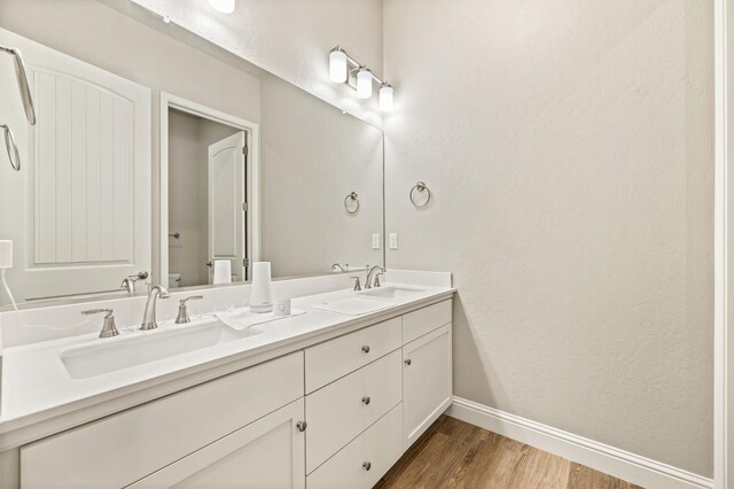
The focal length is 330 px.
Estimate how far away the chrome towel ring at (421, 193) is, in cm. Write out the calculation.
Edges: (420, 181), (420, 209)
Physical span ≈ 18.4 cm
Span in pixels = 209 - 181 = 28 px
Depth = focal length × physical span / span in pixels = 330 × 18.4 / 28 = 216.9 cm
